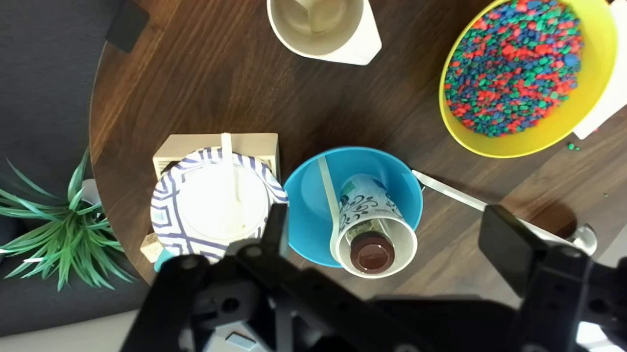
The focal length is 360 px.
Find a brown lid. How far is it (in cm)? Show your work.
Pixel: (371, 246)
Edges: (350, 252), (394, 252)
Span in the image = 394 − 350 = 44 px
Actual span ≈ 4.2 cm
Distance from the camera = focal length × actual span / span in the image = 360 × 4.2 / 44 = 34.4 cm
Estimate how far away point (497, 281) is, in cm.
60.1
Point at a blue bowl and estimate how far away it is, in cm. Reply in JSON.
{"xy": [351, 160], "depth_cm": 46.3}
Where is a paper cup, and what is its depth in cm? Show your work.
Pixel: (366, 203)
Edges: (339, 192), (393, 274)
Span in the image = √((393 − 339)² + (274 − 192)²) = 98 px
Actual span ≈ 11.9 cm
Distance from the camera = focal length × actual span / span in the image = 360 × 11.9 / 98 = 43.7 cm
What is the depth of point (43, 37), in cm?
94.9
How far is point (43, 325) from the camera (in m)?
1.307
